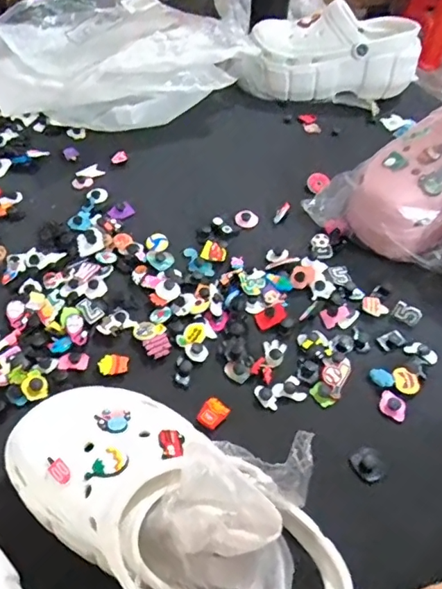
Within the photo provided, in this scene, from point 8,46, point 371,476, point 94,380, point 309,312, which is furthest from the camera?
point 8,46

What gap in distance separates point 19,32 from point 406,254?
0.655m

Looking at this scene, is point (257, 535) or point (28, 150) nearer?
point (257, 535)

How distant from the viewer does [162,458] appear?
311 mm

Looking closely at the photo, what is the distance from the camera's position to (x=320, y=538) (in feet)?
1.045

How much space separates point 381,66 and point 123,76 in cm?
37.9

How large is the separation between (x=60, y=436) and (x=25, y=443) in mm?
25

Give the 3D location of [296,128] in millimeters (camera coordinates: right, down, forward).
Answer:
(109, -239, 722)

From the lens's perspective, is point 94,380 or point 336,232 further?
point 336,232

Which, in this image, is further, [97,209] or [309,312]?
[97,209]

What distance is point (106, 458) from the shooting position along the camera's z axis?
0.313m

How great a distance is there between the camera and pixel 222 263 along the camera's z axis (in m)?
0.540

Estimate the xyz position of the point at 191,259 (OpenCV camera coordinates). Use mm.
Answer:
(-32, -38, 548)

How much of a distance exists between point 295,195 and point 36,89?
34.1 centimetres

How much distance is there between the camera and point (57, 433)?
0.336 meters

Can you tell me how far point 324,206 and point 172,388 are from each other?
0.301 m

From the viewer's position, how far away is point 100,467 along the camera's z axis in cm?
30.8

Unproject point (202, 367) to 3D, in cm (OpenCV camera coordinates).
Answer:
(-1.8, 6.8, 46.4)

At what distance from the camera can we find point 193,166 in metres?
0.626

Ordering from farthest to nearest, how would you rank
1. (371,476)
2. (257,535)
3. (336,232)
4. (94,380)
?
(336,232) > (94,380) > (371,476) > (257,535)

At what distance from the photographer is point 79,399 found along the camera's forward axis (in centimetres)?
36.3

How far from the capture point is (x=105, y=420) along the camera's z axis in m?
0.344

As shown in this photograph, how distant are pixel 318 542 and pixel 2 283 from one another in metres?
0.387
